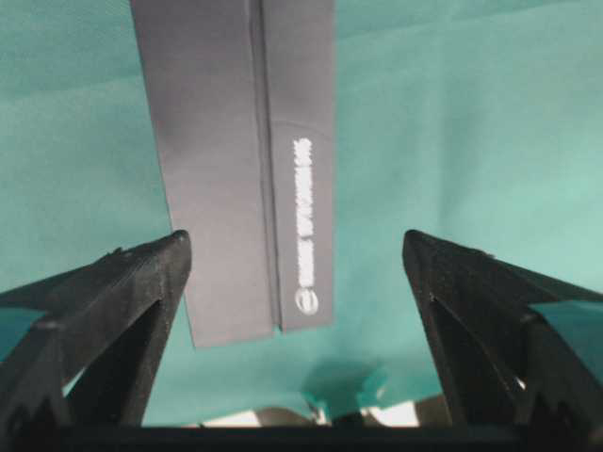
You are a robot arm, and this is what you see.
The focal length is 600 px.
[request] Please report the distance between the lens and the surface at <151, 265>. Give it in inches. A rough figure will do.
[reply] 5
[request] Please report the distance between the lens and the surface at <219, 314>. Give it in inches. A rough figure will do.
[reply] 9
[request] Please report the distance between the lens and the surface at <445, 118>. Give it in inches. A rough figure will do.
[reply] 11
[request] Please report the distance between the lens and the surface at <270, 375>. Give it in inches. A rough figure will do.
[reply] 14
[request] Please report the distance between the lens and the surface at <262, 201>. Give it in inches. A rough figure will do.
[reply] 8
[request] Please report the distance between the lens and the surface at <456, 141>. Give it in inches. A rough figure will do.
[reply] 12
